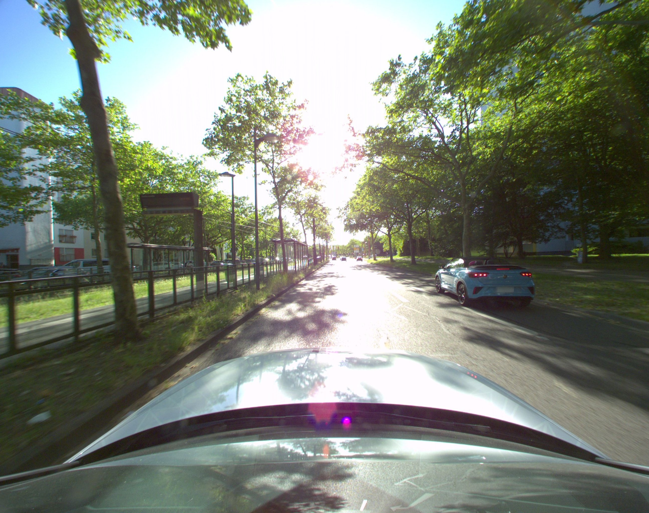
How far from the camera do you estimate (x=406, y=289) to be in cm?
1101

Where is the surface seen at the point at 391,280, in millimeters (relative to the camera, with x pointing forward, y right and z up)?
(14841, 3834, -1523)

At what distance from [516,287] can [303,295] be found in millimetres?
6694

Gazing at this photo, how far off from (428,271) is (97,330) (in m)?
18.4

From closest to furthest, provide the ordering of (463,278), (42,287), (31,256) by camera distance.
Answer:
(42,287) → (463,278) → (31,256)

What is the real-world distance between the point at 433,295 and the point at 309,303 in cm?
474

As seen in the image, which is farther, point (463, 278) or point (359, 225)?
point (359, 225)

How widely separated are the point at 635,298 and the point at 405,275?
1194cm

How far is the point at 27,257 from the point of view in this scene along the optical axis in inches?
1105

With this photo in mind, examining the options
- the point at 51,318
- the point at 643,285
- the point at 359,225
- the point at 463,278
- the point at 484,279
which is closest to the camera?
the point at 51,318

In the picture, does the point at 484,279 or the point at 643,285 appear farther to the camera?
the point at 643,285

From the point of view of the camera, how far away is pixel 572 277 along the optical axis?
36.0 ft

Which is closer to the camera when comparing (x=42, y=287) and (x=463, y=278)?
(x=42, y=287)

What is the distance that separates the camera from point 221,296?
749 centimetres

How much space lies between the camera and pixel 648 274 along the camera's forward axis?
10770 mm

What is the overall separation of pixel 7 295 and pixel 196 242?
4646mm

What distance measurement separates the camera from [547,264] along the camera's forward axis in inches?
685

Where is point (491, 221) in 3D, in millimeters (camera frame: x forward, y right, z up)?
(27601, 18458, 3797)

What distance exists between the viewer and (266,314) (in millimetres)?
6538

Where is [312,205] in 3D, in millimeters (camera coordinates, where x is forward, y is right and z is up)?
(26394, -1818, 5362)

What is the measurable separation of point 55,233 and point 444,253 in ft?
195

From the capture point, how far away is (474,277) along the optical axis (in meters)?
6.73

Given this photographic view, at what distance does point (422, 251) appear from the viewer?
6400cm
